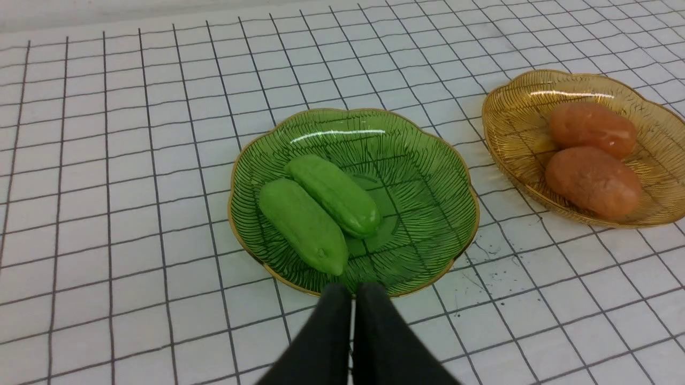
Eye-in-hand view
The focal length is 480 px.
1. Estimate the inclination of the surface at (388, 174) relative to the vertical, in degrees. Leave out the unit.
86
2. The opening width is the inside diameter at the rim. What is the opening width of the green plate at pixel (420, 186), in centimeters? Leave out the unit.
23.0
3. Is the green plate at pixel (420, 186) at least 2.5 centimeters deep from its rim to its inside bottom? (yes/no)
Yes
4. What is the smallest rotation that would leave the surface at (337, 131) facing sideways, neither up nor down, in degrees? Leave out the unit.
42
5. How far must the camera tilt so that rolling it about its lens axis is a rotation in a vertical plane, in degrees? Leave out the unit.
50
